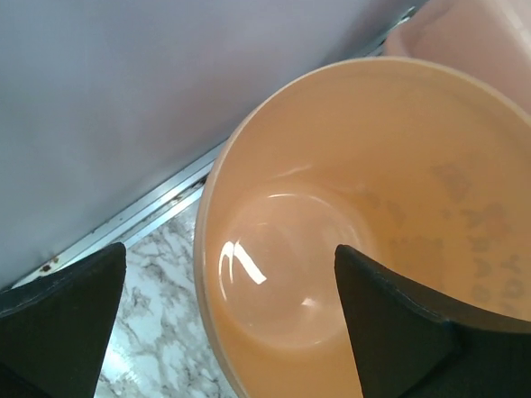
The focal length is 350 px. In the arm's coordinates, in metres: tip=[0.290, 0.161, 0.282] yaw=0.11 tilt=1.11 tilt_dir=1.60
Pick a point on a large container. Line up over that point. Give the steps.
Large container: at (471, 30)
Spot straight below the gripper: (201, 277)
Gap right in the picture ≈ 0.221 m
Gap up in the picture ≈ 0.207 m
Picture right, in the arm's axes = (cos(yaw), sin(yaw)) = (cos(0.11), sin(0.11)) = (0.994, 0.110)
Picture up, in the arm's axes = (-sin(yaw), cos(yaw)) = (-0.110, 0.994)
Move = gap right · picture right + gap up · picture up = 0.221 · (0.994, 0.110) + 0.207 · (-0.110, 0.994) = (0.197, 0.230) m
Target = tip + move = (0.290, 0.161) + (0.197, 0.230) = (0.487, 0.391) m
Distance to move = √(0.197² + 0.230²) = 0.303 m
Lined up already (within 0.02 m)? 0.303 ≥ 0.02, so no
